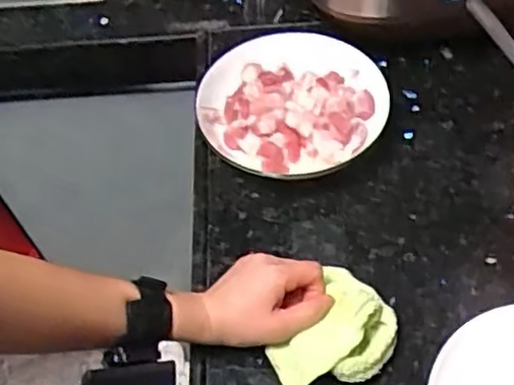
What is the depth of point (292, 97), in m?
0.656
